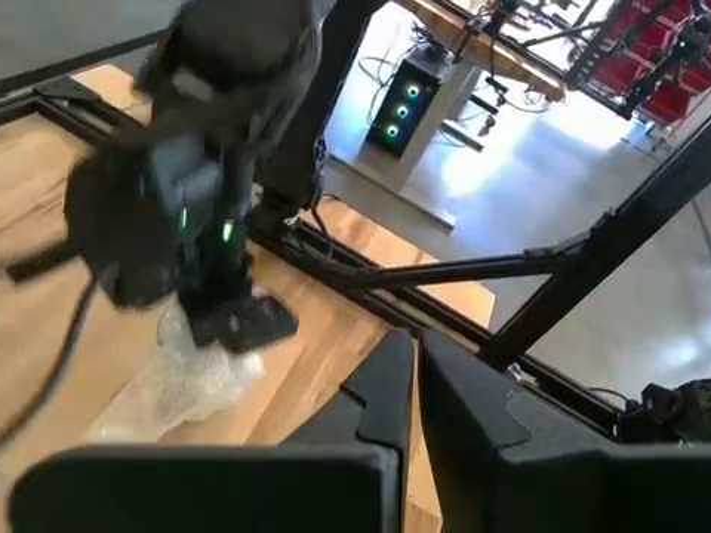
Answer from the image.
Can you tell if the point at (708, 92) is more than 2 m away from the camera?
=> yes
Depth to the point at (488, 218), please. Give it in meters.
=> 2.46
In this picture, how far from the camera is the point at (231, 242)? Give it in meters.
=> 0.35
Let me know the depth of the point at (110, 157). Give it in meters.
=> 0.24
